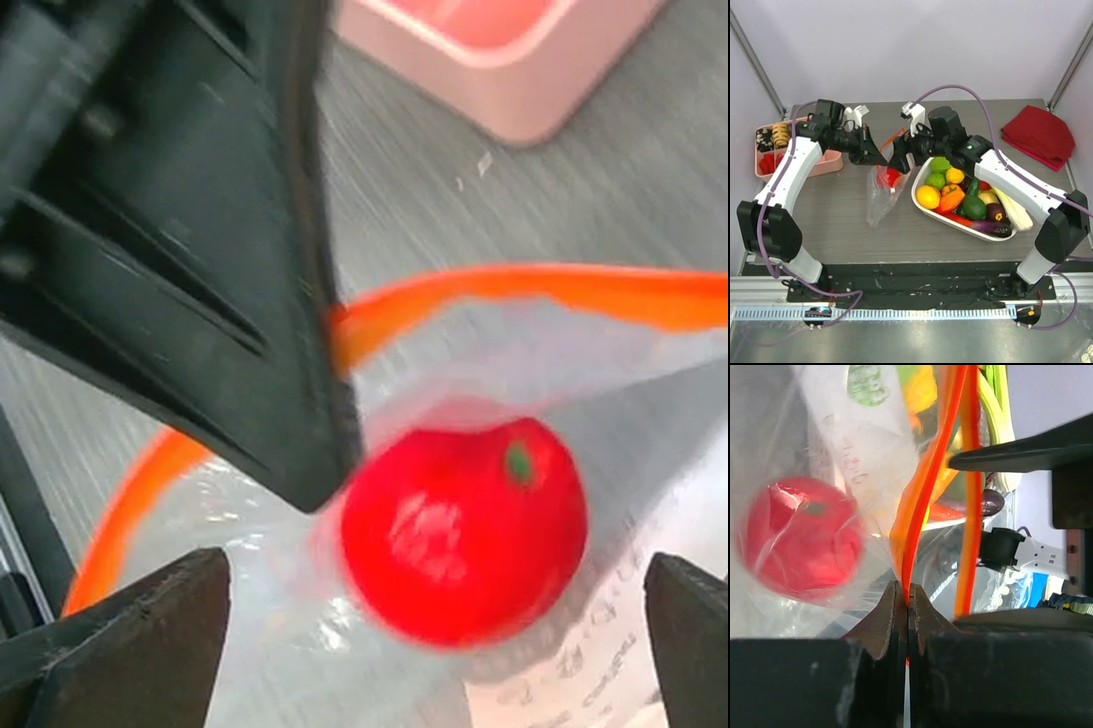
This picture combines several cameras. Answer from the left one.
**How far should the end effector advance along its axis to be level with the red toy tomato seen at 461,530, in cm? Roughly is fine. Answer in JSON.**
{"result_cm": 5}

